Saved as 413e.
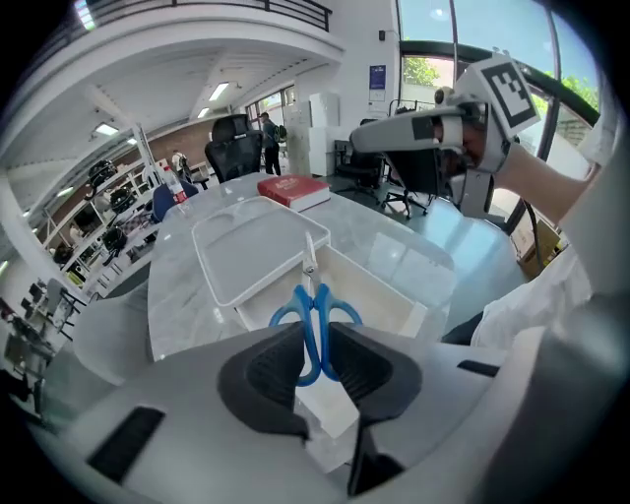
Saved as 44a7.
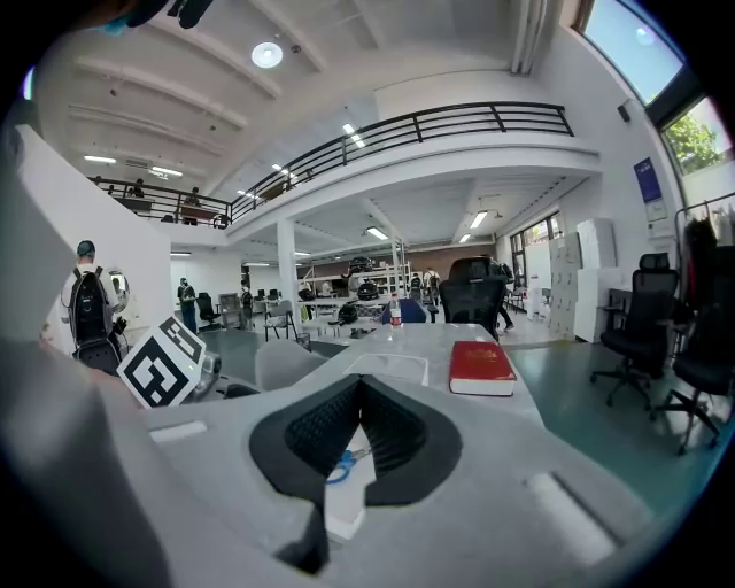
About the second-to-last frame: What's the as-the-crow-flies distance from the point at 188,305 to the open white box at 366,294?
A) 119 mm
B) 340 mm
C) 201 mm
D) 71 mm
B) 340 mm
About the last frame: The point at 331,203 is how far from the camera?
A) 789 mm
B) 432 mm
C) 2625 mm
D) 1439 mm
C) 2625 mm
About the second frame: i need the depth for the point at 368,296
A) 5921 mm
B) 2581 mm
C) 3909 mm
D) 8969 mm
B) 2581 mm
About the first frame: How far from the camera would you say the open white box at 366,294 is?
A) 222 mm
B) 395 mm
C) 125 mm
A) 222 mm
